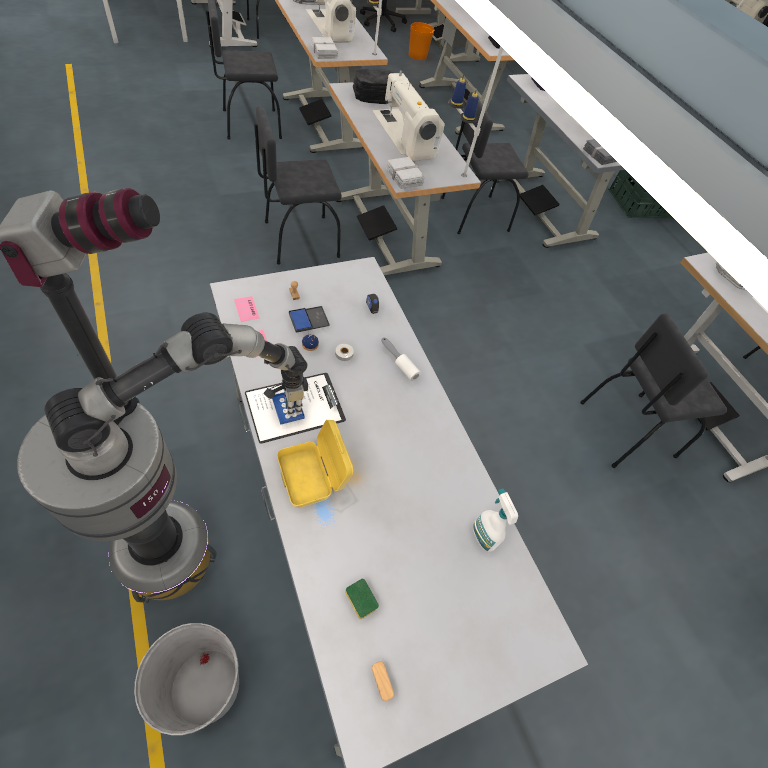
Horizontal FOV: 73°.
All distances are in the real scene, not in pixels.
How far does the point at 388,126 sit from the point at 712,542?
3.052m

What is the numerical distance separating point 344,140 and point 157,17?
9.159 ft

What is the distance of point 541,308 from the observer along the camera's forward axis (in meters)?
3.588

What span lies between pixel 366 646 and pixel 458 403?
175.9 centimetres

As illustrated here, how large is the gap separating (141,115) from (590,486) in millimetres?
4428

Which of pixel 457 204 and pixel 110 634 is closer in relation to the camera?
pixel 110 634

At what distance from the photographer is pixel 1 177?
11.779 ft

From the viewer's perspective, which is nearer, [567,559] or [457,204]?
[567,559]

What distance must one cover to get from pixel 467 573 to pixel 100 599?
1616 mm

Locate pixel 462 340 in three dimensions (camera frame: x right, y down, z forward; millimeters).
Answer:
(507, -281, 3318)

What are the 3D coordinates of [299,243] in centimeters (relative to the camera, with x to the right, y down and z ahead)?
(-59.7, -99.3, 362.6)

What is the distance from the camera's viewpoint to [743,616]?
2539mm

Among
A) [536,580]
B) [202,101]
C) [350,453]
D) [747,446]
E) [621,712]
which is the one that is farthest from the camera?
[202,101]

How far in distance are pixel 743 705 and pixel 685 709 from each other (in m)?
0.289

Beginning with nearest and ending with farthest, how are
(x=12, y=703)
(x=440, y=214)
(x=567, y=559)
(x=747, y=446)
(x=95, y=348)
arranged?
1. (x=95, y=348)
2. (x=12, y=703)
3. (x=567, y=559)
4. (x=747, y=446)
5. (x=440, y=214)

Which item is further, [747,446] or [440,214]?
[440,214]

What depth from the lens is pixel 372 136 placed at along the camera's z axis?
10.312 ft

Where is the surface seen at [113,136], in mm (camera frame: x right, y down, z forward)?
(-2123, -1943, 4028)

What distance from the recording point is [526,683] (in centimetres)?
146.8

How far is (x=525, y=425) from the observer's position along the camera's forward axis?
300.8 centimetres

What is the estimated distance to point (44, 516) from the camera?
2355mm

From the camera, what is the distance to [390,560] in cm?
161.3

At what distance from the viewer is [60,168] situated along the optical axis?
12.234ft
